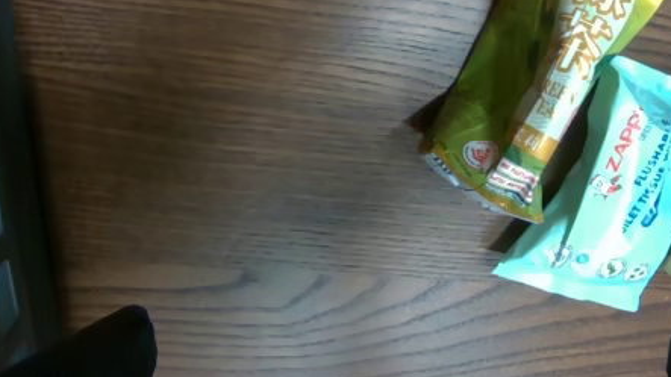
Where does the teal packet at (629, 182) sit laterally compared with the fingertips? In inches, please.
Right 4.0 in
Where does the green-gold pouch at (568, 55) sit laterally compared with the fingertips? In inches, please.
Right 2.3 in
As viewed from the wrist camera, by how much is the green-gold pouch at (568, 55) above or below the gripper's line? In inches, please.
Up 1.2 in
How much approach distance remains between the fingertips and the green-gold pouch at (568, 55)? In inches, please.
Approx. 3.9 in
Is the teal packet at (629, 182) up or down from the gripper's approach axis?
Down
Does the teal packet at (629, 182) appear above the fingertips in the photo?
Yes
